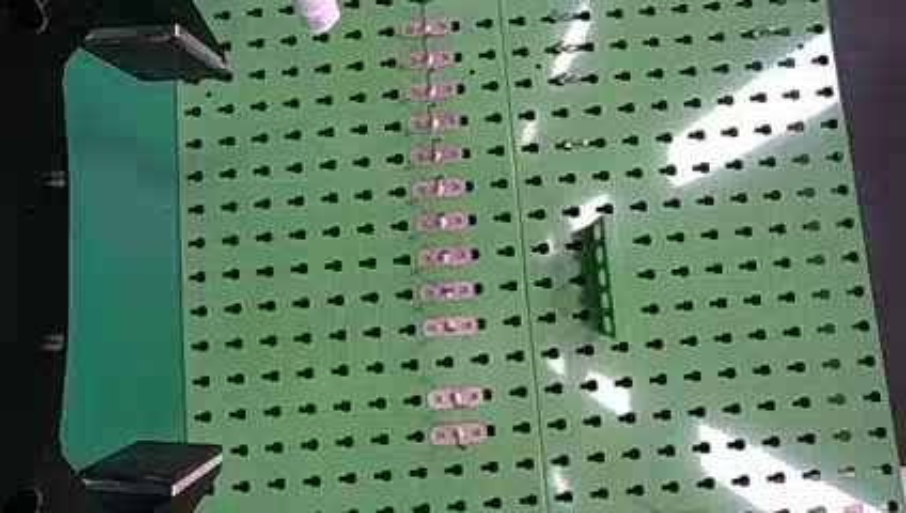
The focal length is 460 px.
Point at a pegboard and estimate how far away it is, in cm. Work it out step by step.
Location: (667, 358)
Edges: (184, 256), (864, 256)
Size in the image = 864 − 184 = 680 px
Physical size ≈ 99.8 cm
Depth = focal length × physical size / size in the image = 460 × 99.8 / 680 = 67.5 cm
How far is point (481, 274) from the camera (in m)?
0.666
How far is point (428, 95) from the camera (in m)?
0.689
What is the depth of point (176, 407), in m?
0.635
